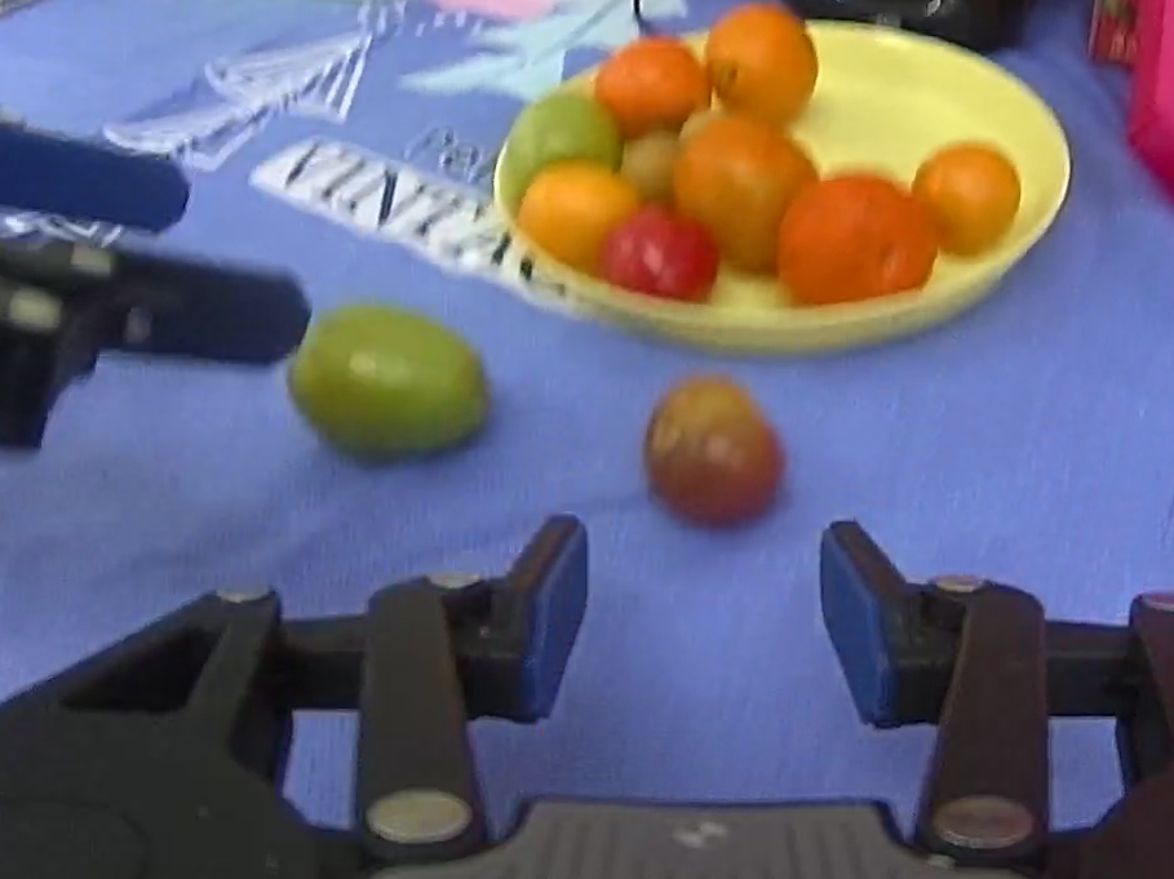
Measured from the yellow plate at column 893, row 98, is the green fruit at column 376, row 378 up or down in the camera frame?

down

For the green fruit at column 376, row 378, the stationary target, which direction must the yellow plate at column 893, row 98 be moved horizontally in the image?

left

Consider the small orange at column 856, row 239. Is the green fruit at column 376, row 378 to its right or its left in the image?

left

